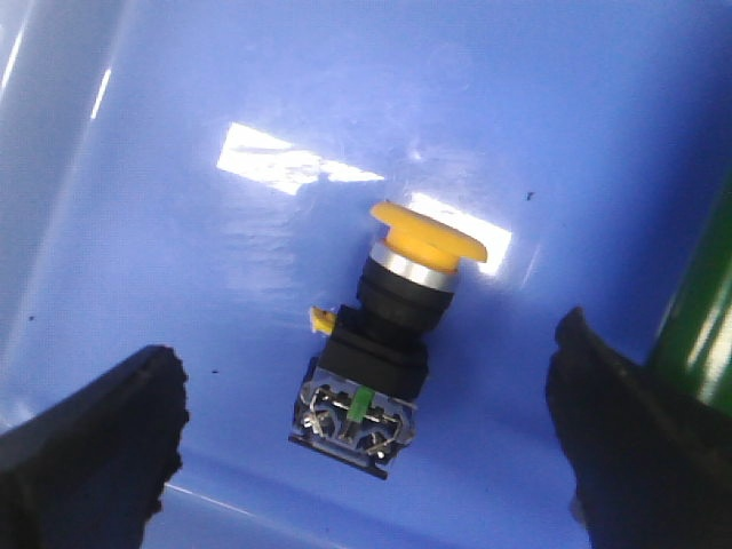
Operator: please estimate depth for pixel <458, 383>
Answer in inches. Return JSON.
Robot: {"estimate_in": 7.8}
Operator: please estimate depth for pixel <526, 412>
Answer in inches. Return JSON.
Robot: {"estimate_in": 7.8}
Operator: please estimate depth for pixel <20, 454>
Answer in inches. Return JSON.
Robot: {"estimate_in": 2.7}
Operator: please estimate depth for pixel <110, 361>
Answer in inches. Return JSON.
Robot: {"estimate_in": 7.7}
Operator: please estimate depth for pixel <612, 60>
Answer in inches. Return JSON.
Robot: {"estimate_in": 7.6}
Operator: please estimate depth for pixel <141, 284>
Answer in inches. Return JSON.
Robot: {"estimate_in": 7.7}
